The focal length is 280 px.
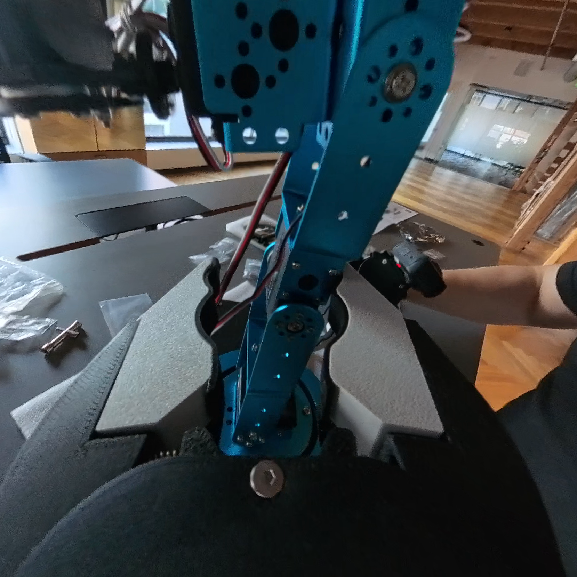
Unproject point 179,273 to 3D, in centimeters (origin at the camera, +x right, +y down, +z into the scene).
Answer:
(-17.9, -2.5, 44.6)

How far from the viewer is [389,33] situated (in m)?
0.06

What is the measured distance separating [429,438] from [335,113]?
0.265 feet

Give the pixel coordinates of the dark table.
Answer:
(50, 202)

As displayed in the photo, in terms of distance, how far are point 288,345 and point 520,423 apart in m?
0.39

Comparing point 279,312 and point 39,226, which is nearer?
point 279,312

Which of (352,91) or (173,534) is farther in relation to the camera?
(352,91)

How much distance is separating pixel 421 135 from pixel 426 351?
0.195 feet

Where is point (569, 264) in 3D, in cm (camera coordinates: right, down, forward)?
(39.4, -3.3, 41.4)

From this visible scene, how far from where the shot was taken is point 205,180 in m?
3.75

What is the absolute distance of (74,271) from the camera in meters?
0.39

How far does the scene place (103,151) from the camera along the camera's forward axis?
255.0 cm

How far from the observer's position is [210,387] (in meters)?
0.07

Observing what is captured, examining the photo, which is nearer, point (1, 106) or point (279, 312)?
point (1, 106)

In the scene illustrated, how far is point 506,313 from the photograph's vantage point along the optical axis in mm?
456

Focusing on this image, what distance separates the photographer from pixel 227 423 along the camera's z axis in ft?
0.66

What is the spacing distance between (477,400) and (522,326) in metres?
3.31

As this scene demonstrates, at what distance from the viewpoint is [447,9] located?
6.2 cm
